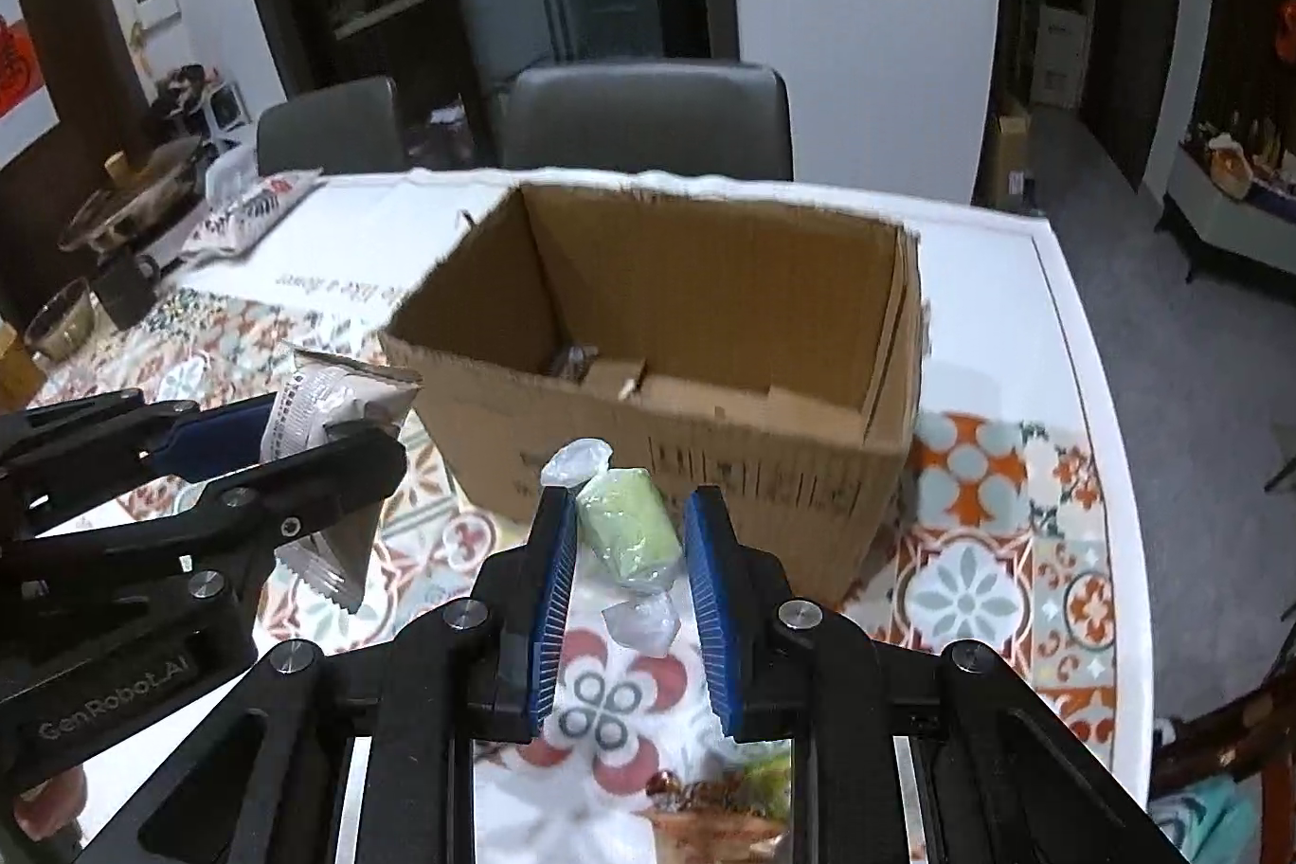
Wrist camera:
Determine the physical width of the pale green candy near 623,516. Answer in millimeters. Best guess: 17 millimeters.
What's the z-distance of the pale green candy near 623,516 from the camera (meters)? Somewhere near 0.115 meters.
